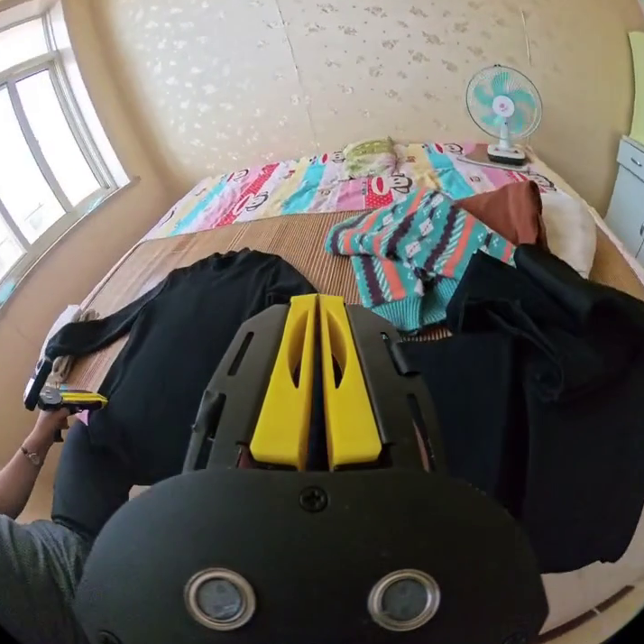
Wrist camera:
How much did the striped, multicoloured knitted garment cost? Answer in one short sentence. I can't tell its price from the photo.
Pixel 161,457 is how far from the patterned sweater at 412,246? 806 millimetres.
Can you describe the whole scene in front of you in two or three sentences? I'm looking over a bed with a woven mat, where several garments are spread out, including black clothing and a colourful patterned knit. A brightly printed cover lies along the far side of the bed, near a patterned wall, and there is a window on the left. A person's arm reaches in from the left beside a second black and yellow gripper.
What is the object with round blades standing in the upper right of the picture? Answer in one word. Fan
